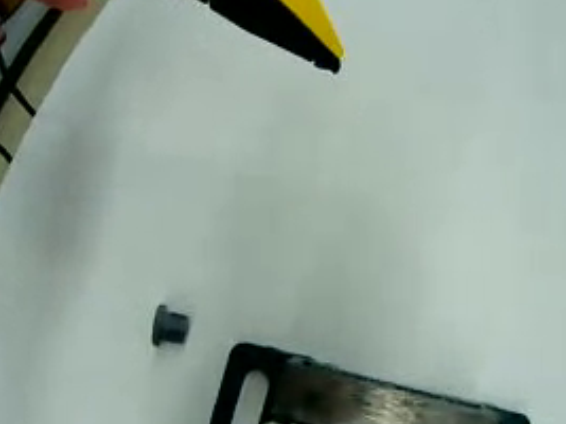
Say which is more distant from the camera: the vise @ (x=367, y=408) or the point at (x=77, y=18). point at (x=77, y=18)
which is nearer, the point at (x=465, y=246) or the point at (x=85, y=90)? point at (x=465, y=246)
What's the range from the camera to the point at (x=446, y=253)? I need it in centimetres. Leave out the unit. 19.8
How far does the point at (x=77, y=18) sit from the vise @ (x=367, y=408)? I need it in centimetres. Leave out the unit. 166.2
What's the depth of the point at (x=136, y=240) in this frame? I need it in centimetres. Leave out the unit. 22.0
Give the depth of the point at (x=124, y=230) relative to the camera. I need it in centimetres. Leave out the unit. 22.3
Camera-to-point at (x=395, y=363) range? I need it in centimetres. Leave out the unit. 18.3
